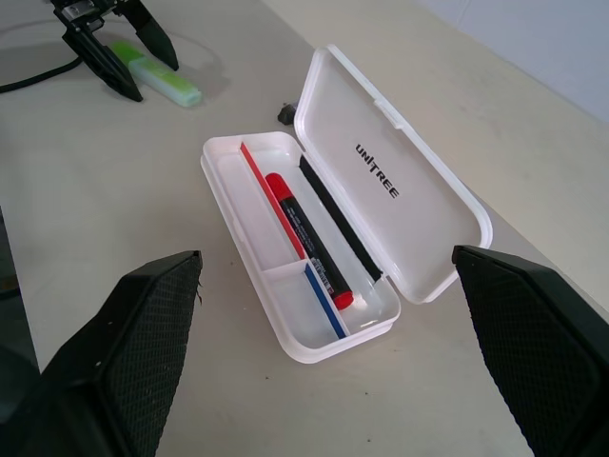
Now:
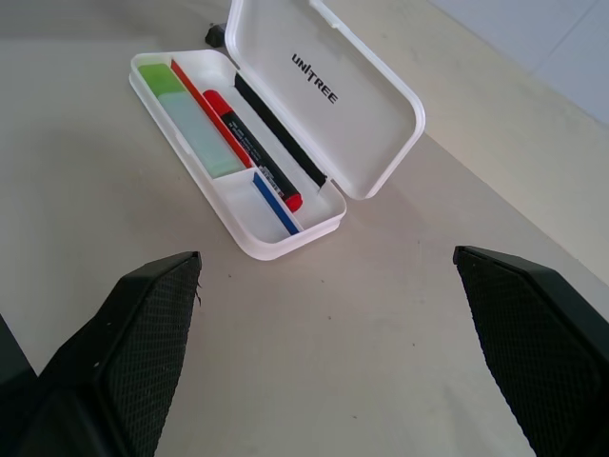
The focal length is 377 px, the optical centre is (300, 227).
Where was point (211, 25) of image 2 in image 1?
[284, 104]
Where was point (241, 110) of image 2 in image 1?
[301, 194]
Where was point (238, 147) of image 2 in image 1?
[293, 235]
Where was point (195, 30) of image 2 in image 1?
[269, 109]
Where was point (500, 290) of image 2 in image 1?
on the gripper
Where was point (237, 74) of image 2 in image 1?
[302, 156]
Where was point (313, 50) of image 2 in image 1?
[377, 144]
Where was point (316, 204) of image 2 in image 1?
[368, 301]
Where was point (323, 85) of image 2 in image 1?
[384, 178]
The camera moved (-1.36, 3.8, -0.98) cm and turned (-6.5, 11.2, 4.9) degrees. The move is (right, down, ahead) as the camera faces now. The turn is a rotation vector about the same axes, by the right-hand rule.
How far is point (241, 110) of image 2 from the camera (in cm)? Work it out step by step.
Same point in image 1: (301, 194)
Lens distortion: small
With the camera's turn undone = (301, 194) rotated by (6.5, -11.2, -4.9) degrees = (221, 152)
Disparity in y = 152 - 110 = 42 px
Pixels from centre = 152 - 227 = -75 px
Depth = (focal length · move down - pixels from centre · move ahead) / disparity = (377 · 3.8 - (-75) · (-0.98)) / 42 = (1432.6 - 73.5) / 42 = 1359.1 / 42 = 32.4 cm
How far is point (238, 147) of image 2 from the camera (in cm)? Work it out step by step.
Same point in image 1: (293, 235)
Lens distortion: small
With the camera's turn undone = (293, 235) rotated by (6.5, -11.2, -4.9) degrees = (217, 196)
Disparity in y = 196 - 147 = 49 px
Pixels from centre = 196 - 227 = -31 px
Depth = (focal length · move down - pixels from centre · move ahead) / disparity = (377 · 3.8 - (-31) · (-0.98)) / 49 = (1432.6 - 30.38) / 49 = 1402.22 / 49 = 28.6 cm
